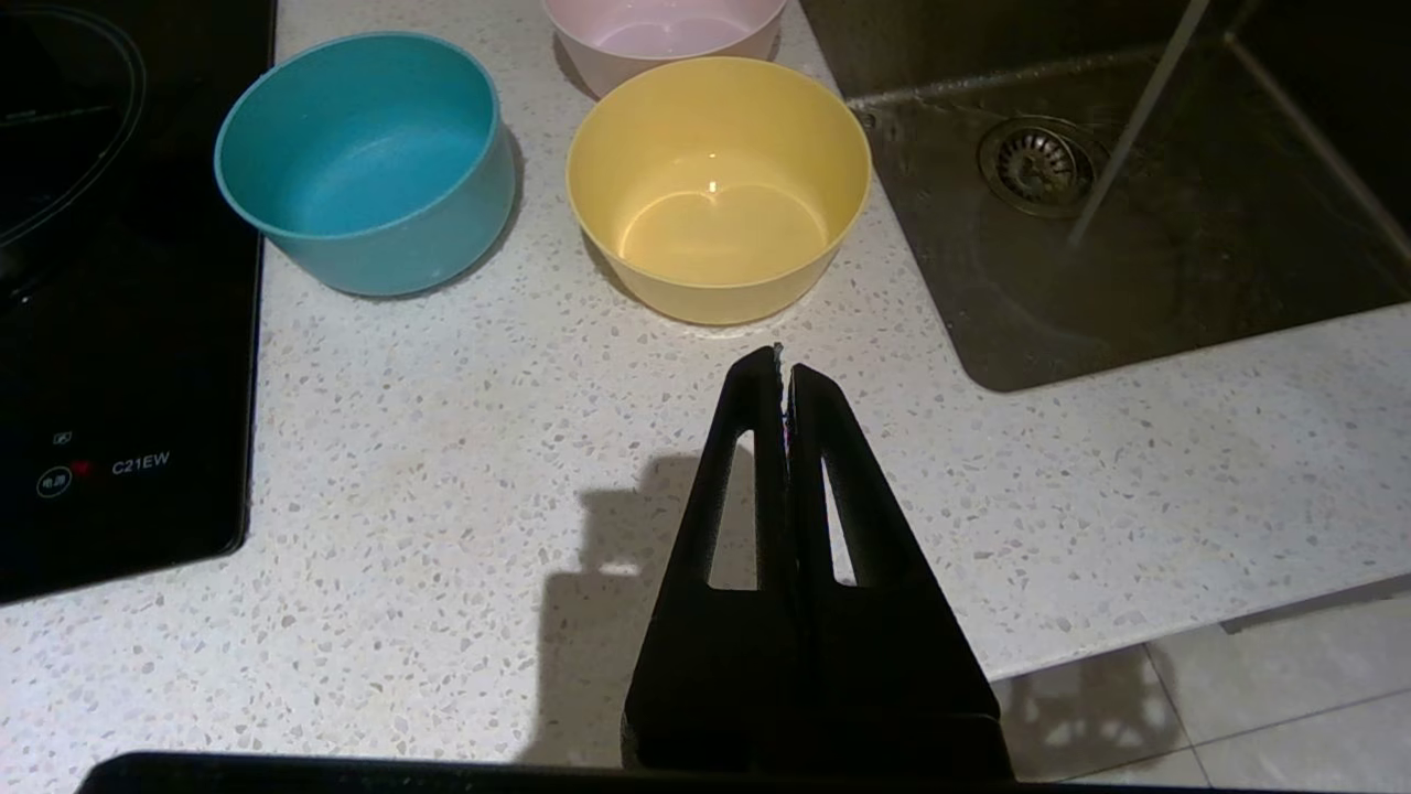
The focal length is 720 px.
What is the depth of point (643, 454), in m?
0.27
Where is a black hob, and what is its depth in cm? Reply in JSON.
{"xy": [129, 255], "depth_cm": 31.0}
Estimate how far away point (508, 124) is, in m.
0.34
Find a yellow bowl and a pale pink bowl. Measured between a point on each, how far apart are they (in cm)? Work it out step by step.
Yellow bowl: pixel (718, 152), depth ~ 32.1 cm
Pale pink bowl: pixel (624, 36), depth ~ 37.9 cm
Difference in the image plane ~ 9.6 cm
Depth difference = 37.9 - 32.1 = 5.8 cm
Total distance = sqrt(difference in the image plane**2 + depth difference**2) = sqrt(9.6**2 + 5.8**2) = 11.2 cm
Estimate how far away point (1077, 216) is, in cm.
58.6
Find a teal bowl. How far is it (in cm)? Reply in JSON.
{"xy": [365, 158], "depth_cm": 32.6}
